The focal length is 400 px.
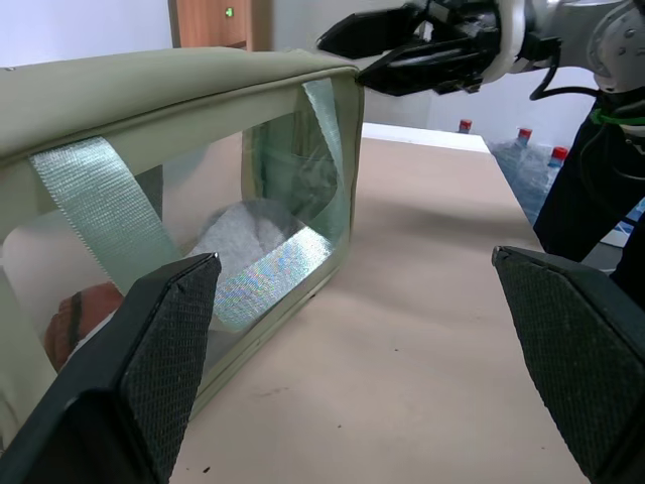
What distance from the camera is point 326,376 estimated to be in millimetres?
228

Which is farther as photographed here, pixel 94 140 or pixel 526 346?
pixel 94 140

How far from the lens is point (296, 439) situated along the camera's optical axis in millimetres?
195

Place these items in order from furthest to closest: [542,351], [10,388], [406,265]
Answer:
1. [406,265]
2. [10,388]
3. [542,351]

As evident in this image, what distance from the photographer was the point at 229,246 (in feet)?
0.738

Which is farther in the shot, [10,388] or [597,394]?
[10,388]

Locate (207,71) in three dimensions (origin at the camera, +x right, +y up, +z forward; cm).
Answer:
(-4.4, 6.3, 15.0)

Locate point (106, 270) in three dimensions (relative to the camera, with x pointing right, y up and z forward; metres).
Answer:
(-0.067, -0.010, 0.123)

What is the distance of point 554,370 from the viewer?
0.076m

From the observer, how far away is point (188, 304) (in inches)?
3.17

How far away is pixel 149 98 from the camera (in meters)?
0.132

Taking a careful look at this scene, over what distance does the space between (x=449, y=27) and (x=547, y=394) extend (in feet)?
0.853

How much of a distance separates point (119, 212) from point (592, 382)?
0.419 ft

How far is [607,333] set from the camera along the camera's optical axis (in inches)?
2.48

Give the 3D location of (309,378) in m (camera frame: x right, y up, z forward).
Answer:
(-0.008, -0.079, 0.226)

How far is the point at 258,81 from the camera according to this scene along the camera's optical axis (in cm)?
17.5

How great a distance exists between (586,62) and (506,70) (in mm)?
84

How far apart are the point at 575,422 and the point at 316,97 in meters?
0.192

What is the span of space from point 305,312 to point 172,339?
204 millimetres

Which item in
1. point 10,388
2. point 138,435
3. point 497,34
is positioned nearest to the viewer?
point 138,435

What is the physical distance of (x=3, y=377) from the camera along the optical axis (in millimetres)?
110

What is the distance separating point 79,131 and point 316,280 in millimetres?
191

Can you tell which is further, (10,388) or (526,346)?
(10,388)
